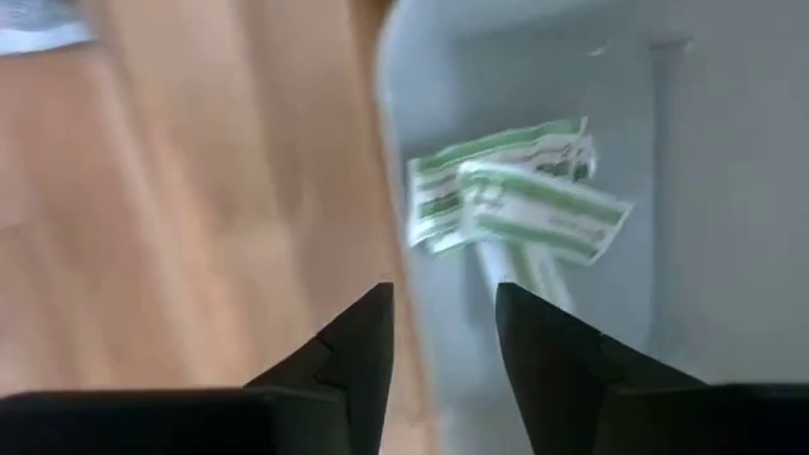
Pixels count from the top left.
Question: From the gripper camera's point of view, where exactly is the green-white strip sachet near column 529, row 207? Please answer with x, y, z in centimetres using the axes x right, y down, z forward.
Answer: (5.2, -0.9, 18.4)

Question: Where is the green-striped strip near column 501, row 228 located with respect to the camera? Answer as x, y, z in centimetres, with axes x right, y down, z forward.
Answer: (4.0, 0.0, 18.6)

